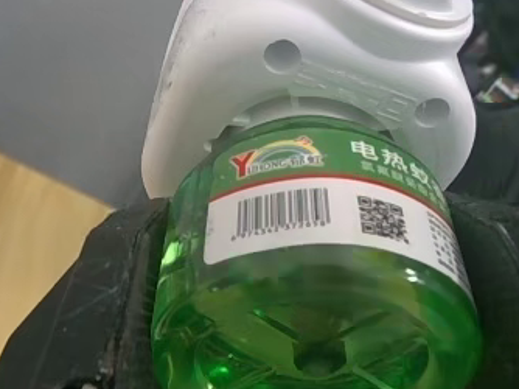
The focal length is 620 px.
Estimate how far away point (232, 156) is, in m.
0.084
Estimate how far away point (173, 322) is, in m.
0.073
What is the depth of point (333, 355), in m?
0.078
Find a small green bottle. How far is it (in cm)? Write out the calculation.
Pixel: (313, 313)
Endpoints: (160, 277), (465, 277)
Span in the image = 465 - 160 = 305 px
Actual span ~ 3.7 cm
Depth = focal length * actual span / span in the image = 620 * 3.7 / 305 = 7.5 cm
